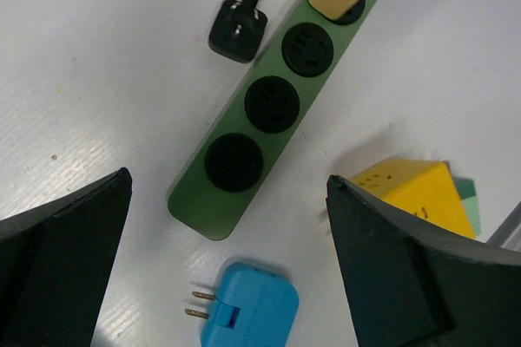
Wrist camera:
Input: Would a 2 centimetres advance of the TCP along its approach vector fall short of the yellow block located at <419, 186>? True or false?
Output: true
Input: How far must I push the gripper forward so the fingertips line up with the black plug located at <236, 35>? Answer in a sentence.
Output: In the gripper's forward direction, the gap from the tips to the black plug located at <236, 35> measures 11.5 centimetres.
Input: Report the distance the green power strip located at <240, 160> lies ahead of the fingertips along the gripper's heading. Answer in a sentence.
Output: Ignoring sideways offset, the green power strip is ahead of the fingertips along the gripper's axis by 4.5 centimetres.
Input: aligned with the green power strip within 1.8 centimetres? True or false?
Output: false
Input: how far left-right is the yellow block located at <419, 186> relative to the hand
Answer in a sentence.
Output: With respect to the gripper tips, the lateral displacement of the yellow block located at <419, 186> is 11.6 centimetres to the right.
